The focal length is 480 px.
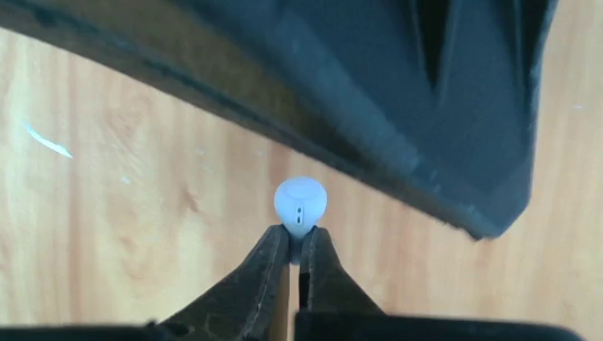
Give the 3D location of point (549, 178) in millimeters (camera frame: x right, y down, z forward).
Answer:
(202, 6, 389)

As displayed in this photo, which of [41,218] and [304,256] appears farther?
[41,218]

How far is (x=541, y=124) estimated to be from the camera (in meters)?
0.377

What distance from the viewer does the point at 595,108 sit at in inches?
14.96

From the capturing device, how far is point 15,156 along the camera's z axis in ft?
1.050

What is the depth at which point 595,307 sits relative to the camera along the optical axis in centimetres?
42.9

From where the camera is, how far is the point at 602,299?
0.428 metres

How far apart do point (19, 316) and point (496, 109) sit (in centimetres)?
38.0

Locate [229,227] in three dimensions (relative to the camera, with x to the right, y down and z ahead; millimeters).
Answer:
(-53, 42, 356)

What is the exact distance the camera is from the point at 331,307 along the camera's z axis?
81 mm

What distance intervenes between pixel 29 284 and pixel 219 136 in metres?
0.171

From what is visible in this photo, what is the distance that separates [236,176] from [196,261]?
0.071m

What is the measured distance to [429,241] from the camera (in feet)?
1.263

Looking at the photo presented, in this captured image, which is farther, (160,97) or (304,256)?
(160,97)

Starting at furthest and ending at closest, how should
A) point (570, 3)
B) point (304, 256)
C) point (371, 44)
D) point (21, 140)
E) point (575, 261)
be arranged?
point (575, 261)
point (570, 3)
point (21, 140)
point (304, 256)
point (371, 44)

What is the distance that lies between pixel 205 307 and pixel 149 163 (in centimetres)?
26.9

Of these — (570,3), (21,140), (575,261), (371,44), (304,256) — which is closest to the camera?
(371,44)

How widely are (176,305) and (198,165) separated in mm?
110

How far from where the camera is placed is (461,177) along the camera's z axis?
62mm

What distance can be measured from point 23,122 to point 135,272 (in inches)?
5.03

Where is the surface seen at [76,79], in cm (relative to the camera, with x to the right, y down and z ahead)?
(-14.6, -5.9, 31.4)

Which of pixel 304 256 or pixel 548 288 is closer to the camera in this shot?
pixel 304 256

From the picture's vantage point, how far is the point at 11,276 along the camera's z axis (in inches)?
13.34
